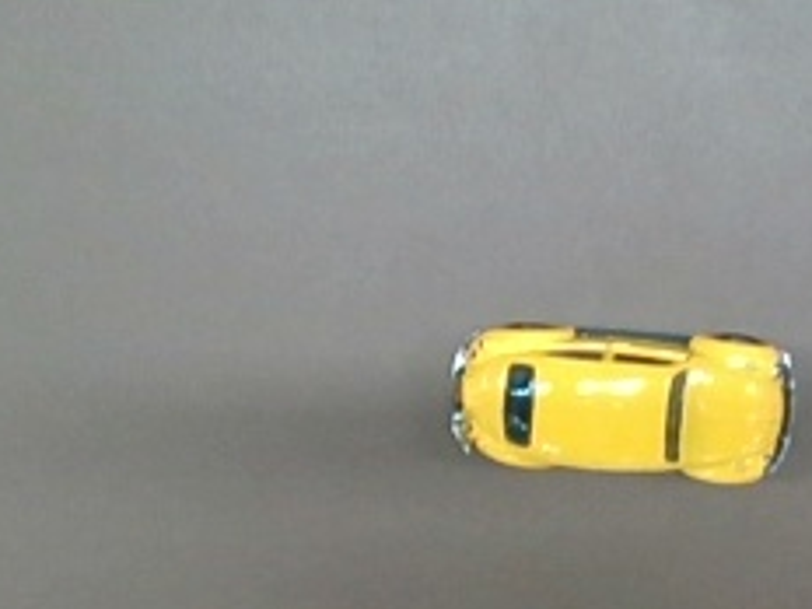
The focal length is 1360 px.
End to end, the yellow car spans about 4.4 inches.
